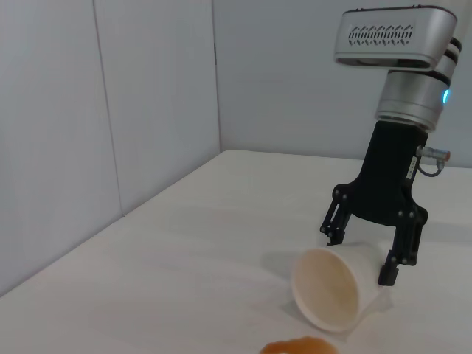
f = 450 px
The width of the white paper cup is 8 cm.
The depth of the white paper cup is 41 cm.
